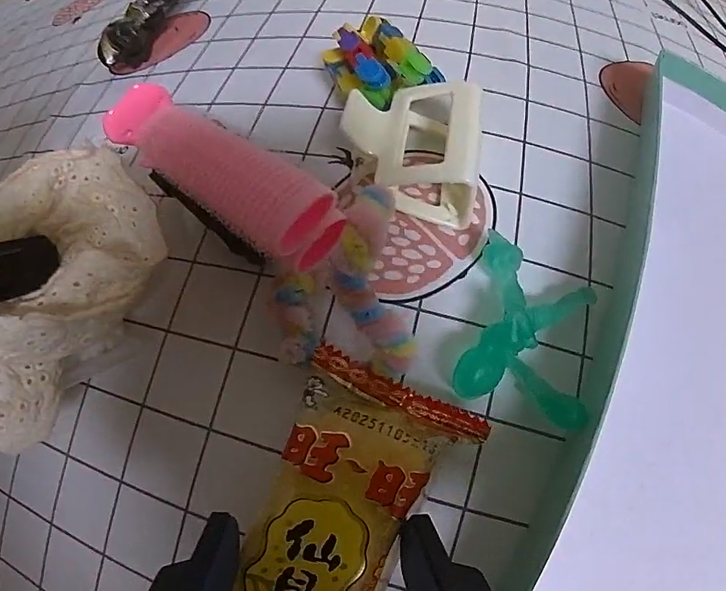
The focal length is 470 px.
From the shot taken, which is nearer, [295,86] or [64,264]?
[64,264]

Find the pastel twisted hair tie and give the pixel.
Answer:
(367,300)

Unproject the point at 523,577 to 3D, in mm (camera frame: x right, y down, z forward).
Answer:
(46, 73, 105)

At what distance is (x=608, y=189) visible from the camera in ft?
0.563

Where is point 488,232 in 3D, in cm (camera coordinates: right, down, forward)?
(4.3, -2.3, 15.6)

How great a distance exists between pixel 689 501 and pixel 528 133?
155 millimetres

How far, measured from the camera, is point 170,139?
0.138 m

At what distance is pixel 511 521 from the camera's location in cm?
12.4

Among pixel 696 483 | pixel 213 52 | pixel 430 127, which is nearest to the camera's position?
pixel 696 483

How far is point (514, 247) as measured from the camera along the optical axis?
0.152 meters

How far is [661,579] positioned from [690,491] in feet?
0.101

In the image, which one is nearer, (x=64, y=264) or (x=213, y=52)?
(x=64, y=264)

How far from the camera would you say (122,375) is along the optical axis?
157 mm

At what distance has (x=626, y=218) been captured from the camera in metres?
0.166

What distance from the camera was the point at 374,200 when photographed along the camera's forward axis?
12.5cm

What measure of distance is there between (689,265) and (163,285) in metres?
0.207

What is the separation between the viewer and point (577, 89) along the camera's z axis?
198 mm

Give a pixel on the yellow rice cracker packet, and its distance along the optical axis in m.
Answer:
(345, 535), 0.110 m

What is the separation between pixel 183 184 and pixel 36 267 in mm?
51
